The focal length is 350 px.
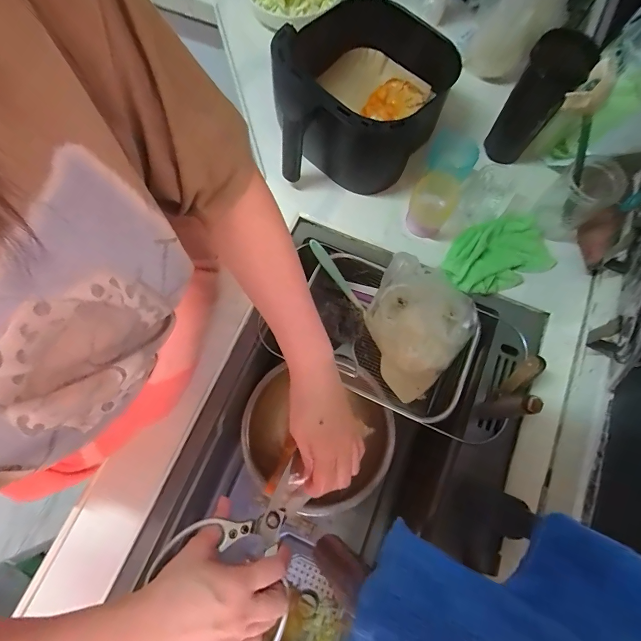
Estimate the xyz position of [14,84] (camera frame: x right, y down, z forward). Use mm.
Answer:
(-157, -120, 178)

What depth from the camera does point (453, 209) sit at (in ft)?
1.903

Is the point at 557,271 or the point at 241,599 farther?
the point at 557,271

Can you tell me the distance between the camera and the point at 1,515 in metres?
1.058

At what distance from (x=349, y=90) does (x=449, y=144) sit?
29.6cm

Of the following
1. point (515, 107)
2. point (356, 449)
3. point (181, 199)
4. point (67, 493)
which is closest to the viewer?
point (181, 199)

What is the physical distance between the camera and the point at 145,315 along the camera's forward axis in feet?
0.976

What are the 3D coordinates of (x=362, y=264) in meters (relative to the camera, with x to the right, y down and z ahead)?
(0.073, -0.097, 0.608)

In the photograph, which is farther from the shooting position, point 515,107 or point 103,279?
point 515,107

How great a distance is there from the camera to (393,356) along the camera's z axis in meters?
0.588

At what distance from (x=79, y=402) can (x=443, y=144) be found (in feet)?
2.086

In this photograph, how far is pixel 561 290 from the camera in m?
0.574

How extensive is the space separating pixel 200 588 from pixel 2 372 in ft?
0.822

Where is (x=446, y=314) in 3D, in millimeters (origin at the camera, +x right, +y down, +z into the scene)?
(194, -10, 534)

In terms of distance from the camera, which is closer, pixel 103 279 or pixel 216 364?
pixel 103 279

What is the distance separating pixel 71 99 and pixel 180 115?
0.076 metres

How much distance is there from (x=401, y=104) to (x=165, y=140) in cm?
49.4

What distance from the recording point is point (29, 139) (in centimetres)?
19.0

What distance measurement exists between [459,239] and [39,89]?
0.536m

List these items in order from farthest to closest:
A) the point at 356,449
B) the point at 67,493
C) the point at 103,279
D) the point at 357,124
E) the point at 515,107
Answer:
the point at 67,493, the point at 515,107, the point at 357,124, the point at 356,449, the point at 103,279

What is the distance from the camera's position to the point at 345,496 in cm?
60.4

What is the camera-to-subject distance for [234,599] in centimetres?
31.6

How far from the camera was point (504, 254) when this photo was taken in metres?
0.588
